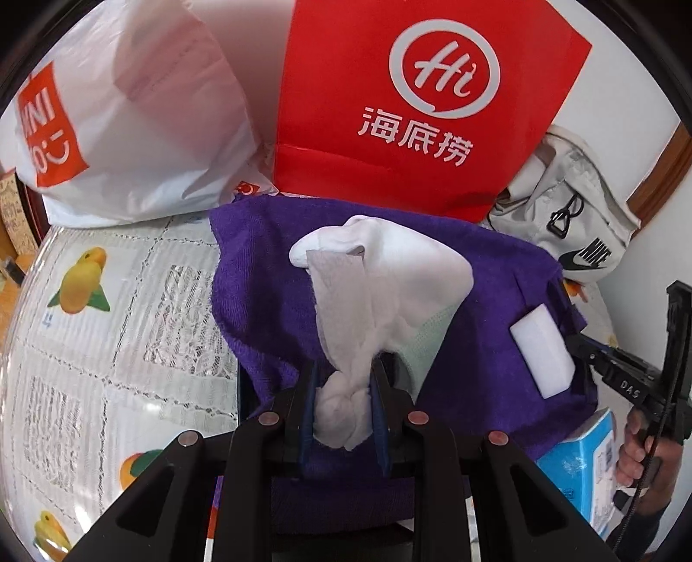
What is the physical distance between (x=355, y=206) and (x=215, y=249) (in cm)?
11.4

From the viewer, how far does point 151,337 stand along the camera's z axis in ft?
0.47

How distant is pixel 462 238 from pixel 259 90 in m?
0.23

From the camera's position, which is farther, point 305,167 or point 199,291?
point 305,167

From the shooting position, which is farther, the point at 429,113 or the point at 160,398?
the point at 429,113

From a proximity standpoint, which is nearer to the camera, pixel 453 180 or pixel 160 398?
pixel 160 398

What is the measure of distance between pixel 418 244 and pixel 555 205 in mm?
243

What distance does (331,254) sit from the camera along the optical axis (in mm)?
135

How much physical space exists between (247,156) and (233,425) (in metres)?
0.21

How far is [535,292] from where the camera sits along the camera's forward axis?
24.5 cm

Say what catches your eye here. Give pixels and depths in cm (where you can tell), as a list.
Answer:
- white sock (389,268): 13.3 cm
- white plastic shopping bag (130,121)
- red paper bag (415,104): 15.2 cm
- blue tissue pack (584,467)
- purple towel (268,277): 16.5 cm

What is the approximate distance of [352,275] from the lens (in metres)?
0.13

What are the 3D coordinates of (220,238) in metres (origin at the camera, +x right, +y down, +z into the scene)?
(-0.080, -0.041, 0.161)

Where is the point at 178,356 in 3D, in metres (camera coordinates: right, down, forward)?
(-0.105, 0.037, 0.145)

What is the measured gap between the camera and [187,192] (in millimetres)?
163

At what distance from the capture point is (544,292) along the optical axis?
0.796 ft

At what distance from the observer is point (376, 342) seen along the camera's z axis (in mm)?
115

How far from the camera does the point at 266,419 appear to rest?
0.07 metres
